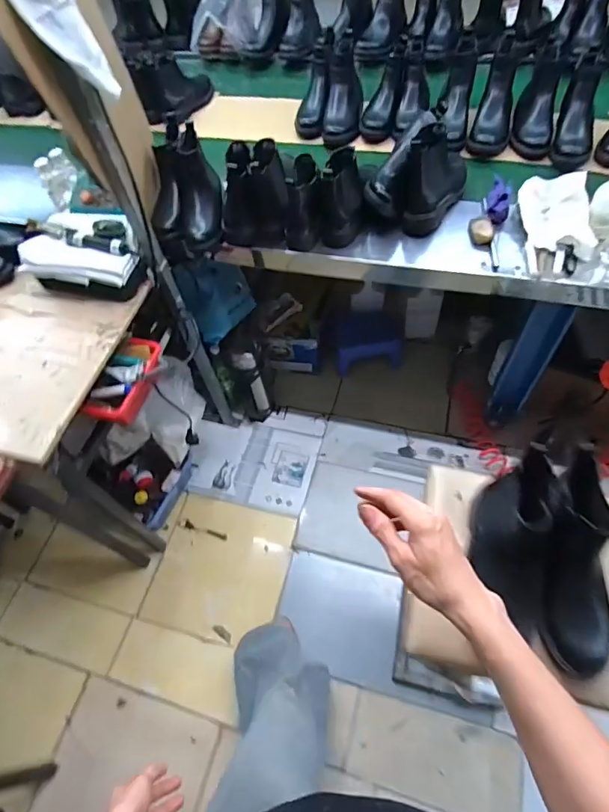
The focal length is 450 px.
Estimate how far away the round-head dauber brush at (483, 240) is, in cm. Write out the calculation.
Edges: (488, 217), (492, 271)
True size across the view ≈ 11.4 cm
Size in the image = √((492 − 488)² + (271 − 217)²) = 54 px
Distance from the camera = focal length × true size ÷ size in the image = 450 × 11.4 ÷ 54 = 95.0 cm
